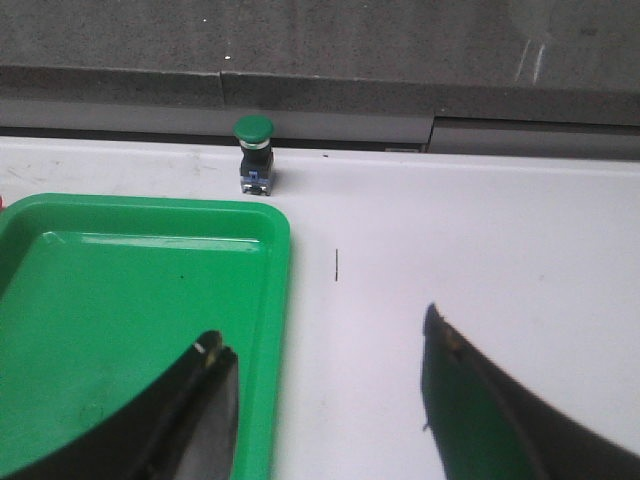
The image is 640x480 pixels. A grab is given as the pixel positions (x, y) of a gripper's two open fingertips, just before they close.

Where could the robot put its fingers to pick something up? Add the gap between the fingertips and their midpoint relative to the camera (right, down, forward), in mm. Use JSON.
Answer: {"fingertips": [[225, 152], [284, 149]], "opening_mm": 58, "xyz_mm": [-61, -77, 490]}

